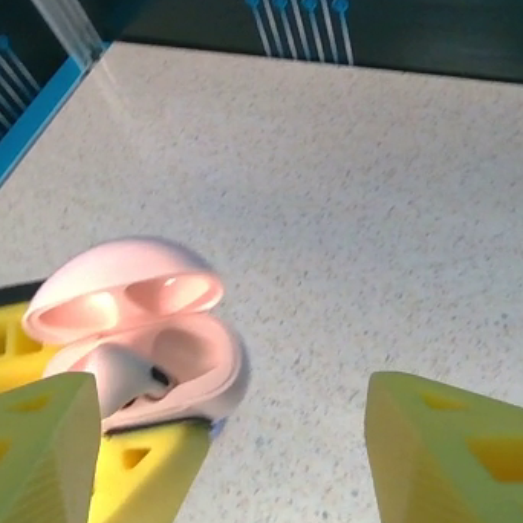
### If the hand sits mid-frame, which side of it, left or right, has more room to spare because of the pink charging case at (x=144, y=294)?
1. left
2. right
2. right

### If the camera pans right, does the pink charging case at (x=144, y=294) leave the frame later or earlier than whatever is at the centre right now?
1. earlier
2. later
1. earlier

